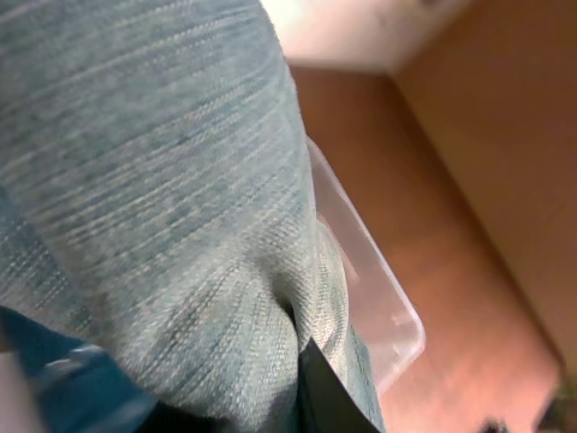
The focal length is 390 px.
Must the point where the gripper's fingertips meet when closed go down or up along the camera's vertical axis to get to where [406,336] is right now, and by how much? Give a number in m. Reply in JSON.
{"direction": "down", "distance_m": 0.097}

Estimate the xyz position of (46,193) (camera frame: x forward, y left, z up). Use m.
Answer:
(0.059, 0.039, 0.004)

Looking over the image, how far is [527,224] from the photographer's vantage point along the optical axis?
0.920m

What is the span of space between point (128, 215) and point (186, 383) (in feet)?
0.097

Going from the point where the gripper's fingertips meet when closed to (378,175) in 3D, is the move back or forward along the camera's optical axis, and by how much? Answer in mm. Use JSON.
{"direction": "forward", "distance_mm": 675}

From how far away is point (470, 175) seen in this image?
0.977m

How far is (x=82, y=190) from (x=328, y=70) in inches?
33.08

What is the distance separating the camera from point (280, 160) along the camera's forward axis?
0.082m

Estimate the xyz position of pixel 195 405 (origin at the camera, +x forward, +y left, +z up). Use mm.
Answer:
(61, 15, -30)

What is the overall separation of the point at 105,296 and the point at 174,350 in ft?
0.048

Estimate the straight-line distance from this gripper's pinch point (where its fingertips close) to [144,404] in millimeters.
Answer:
256

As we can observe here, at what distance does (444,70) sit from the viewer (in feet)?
3.186

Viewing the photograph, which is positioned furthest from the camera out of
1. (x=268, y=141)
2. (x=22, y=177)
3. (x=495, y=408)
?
(x=495, y=408)

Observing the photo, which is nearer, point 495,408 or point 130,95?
point 130,95

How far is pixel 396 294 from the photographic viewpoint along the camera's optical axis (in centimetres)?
43.9

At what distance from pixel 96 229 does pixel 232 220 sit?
0.079 ft

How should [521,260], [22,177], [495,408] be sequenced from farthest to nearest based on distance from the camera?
1. [521,260]
2. [495,408]
3. [22,177]

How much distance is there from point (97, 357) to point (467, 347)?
2.041ft

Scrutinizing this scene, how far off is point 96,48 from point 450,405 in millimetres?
695

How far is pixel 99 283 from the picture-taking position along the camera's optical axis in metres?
0.062

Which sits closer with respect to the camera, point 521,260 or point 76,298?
point 76,298

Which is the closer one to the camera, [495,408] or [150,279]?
[150,279]

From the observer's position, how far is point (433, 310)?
0.688m

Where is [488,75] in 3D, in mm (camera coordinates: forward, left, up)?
(915, -452, 320)

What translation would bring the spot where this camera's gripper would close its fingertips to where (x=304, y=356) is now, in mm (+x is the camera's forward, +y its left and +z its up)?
(-16, -11, 6)

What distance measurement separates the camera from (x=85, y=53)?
0.058 metres

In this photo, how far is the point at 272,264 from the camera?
80 mm
